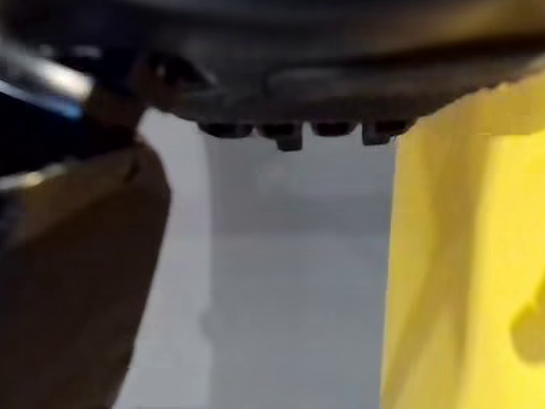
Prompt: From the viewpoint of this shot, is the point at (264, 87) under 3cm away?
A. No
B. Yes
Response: A.

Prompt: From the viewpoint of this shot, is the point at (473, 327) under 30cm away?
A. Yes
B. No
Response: A.

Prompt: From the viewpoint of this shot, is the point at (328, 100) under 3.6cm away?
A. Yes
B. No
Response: B.

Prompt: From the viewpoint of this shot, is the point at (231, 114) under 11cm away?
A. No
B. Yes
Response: B.

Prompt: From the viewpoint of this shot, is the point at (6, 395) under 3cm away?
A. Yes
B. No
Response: B.

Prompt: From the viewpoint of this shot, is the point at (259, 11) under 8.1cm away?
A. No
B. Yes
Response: B.

